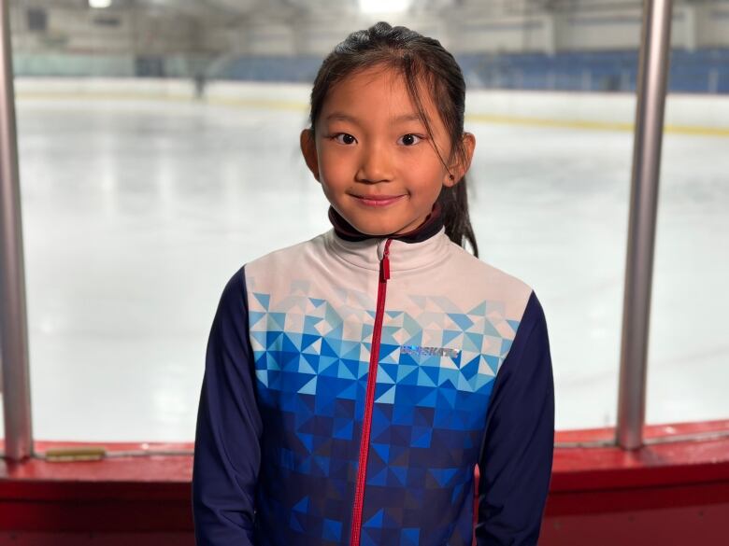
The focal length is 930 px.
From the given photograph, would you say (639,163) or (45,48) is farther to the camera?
(45,48)

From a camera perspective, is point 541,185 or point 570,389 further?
point 541,185

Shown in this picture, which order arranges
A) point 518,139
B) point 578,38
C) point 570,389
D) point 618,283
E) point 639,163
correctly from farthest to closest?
point 578,38 → point 518,139 → point 618,283 → point 570,389 → point 639,163

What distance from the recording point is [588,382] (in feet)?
8.17

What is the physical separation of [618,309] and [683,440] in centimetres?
155

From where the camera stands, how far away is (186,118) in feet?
31.7

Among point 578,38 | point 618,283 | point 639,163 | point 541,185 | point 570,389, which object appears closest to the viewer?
point 639,163

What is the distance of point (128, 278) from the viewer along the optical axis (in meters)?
3.54

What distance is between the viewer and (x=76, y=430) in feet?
6.80

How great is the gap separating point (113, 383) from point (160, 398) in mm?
170

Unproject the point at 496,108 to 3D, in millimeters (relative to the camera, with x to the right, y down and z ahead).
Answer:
(1465, -1822, 10305)

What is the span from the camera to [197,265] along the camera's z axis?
3.70m

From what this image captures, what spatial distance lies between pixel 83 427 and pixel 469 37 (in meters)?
9.47

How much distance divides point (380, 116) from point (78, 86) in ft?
37.1

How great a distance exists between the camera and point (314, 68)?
35.2 feet

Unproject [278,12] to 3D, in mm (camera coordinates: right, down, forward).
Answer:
(-899, -2742, 9781)

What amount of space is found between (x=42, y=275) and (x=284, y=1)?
21.9 ft

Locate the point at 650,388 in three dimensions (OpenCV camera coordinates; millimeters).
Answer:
(743, 301, 2412)

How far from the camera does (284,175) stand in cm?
616

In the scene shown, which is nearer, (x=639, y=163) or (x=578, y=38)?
(x=639, y=163)

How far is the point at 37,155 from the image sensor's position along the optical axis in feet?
21.8

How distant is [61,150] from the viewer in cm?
691

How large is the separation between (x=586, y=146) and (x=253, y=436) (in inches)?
286
